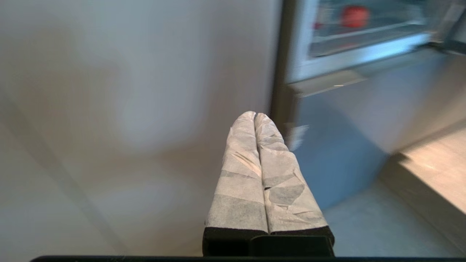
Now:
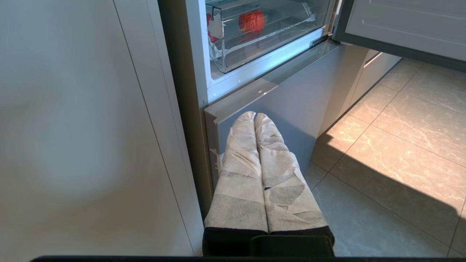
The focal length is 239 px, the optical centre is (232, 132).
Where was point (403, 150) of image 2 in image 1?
out of view
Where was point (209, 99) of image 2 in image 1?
[296, 77]
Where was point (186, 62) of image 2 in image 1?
[287, 40]
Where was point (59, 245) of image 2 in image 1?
[158, 161]
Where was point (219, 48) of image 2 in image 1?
[316, 34]
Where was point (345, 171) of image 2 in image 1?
[416, 197]
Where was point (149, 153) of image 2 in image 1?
[236, 111]
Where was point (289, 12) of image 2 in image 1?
[394, 12]
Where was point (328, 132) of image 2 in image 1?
[406, 153]
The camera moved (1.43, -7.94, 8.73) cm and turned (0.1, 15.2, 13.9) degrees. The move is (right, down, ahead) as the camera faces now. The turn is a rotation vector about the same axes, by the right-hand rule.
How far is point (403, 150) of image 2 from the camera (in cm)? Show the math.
Match in image 1: out of view, so can't triangulate
Depth by eye: about 150.1 cm
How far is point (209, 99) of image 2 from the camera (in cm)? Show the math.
Match in image 1: (296, 77)
Lens distortion: small
Without the rotation = (296, 77) rotated by (-0.1, -15.2, -13.9) degrees = (217, 73)
Shift in y = 73 - 99 = -26 px
Pixels from centre = 73 - 132 = -59 px
Depth = (focal length * move down - pixels from centre * move ahead) / shift = (239 * (-7.94) - (-59) * 8.73) / (-26) = (-1897.66 - (-515.07)) / (-26) = -1382.59 / (-26) = 53.2 cm
